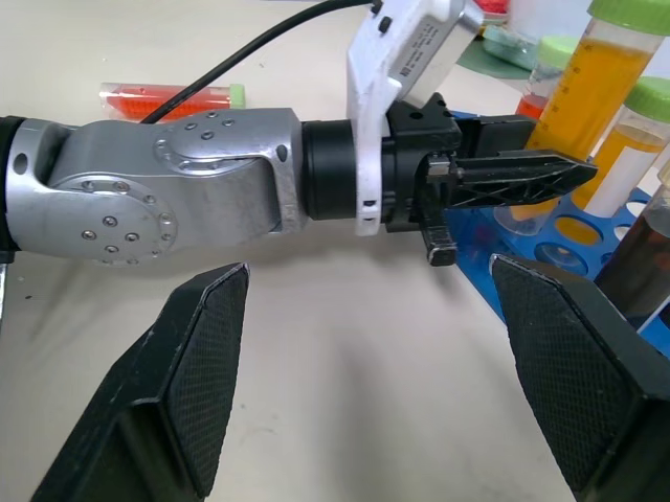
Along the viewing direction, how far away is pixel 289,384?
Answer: about 18.5 centimeters
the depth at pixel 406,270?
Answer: about 25.4 centimeters
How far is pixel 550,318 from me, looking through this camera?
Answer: about 7.6 centimeters
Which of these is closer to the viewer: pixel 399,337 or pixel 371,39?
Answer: pixel 371,39
